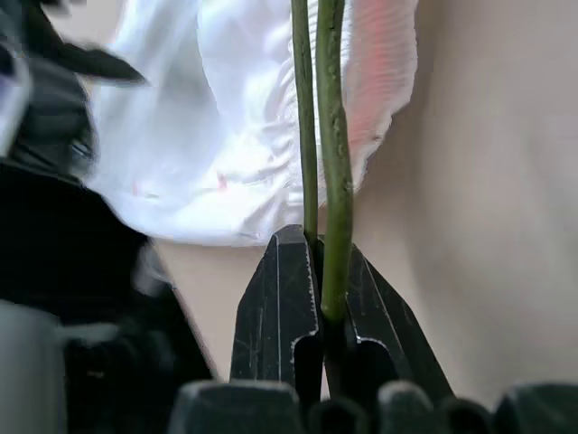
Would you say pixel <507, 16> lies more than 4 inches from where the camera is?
yes
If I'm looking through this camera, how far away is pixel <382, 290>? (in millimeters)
66 millimeters
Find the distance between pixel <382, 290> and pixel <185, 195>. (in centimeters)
18.2 centimeters
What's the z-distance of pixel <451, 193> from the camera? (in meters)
0.134 meters
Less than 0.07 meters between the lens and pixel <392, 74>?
no
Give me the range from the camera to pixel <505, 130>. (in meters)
0.126 meters
